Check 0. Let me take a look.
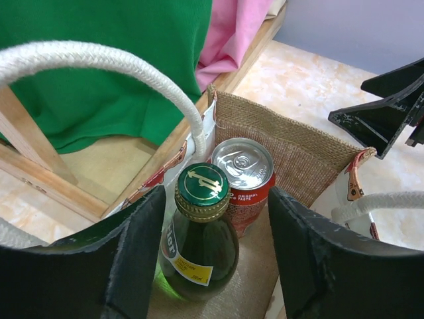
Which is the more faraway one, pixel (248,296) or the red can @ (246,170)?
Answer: pixel (248,296)
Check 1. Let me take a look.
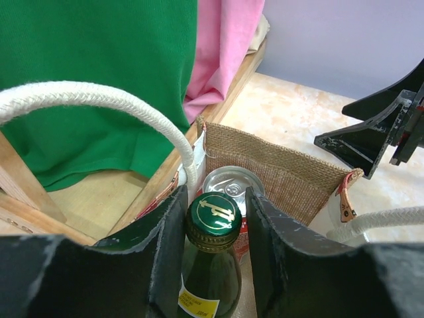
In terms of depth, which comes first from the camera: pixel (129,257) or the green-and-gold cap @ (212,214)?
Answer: pixel (129,257)
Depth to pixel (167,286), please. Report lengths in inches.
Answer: 3.5 in
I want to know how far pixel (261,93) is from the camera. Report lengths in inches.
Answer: 20.9 in
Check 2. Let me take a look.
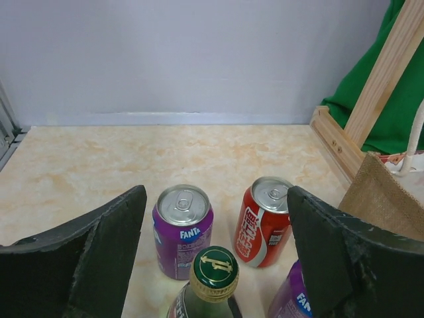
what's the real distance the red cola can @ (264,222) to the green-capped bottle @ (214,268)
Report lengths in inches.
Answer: 5.6 in
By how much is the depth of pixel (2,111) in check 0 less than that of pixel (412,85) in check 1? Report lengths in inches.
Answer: 4.0 in
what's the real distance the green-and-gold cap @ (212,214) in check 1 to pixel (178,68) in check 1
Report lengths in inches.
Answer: 7.7 in
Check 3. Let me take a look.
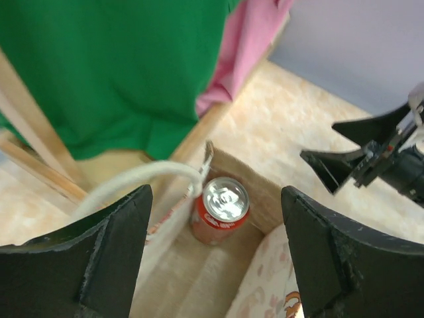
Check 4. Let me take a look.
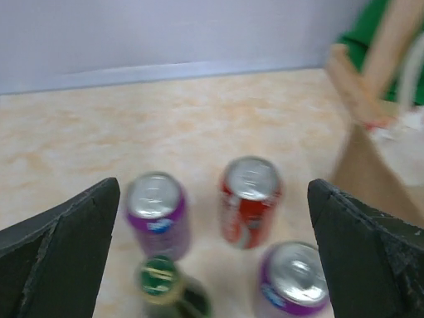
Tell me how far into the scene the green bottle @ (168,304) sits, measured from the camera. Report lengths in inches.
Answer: 8.2 in
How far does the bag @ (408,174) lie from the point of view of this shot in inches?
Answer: 16.3 in
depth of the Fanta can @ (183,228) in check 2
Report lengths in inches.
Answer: 9.8 in
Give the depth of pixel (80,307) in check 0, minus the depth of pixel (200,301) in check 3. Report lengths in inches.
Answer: -11.0 in
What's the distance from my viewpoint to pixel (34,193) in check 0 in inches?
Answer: 12.4 in
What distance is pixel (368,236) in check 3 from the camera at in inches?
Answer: 3.1 in
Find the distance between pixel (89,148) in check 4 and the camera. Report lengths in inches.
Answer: 19.7 in
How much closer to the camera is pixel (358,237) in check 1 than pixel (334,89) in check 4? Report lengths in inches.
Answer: 16.3 in
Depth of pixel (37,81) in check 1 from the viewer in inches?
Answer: 9.7 in
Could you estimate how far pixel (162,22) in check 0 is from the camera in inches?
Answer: 9.8 in
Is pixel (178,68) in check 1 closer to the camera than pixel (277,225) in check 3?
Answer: yes
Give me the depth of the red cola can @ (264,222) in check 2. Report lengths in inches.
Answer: 10.7 in
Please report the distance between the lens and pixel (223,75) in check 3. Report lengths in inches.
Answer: 17.2 in
